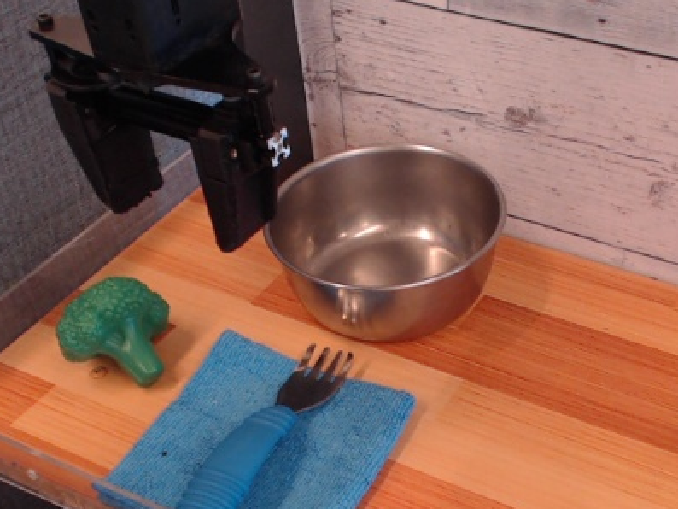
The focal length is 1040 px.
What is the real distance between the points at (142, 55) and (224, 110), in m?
0.030
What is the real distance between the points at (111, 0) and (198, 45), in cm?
3.3
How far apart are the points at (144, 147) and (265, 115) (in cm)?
8.4
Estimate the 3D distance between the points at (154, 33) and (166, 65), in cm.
1.2
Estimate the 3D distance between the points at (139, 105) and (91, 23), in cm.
3.2
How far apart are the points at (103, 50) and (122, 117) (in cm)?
3.2
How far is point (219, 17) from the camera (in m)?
0.352
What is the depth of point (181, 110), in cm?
35.5
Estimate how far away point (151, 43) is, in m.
0.329
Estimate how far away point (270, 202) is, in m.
0.379
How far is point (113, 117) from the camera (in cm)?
37.0
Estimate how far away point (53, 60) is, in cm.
37.0
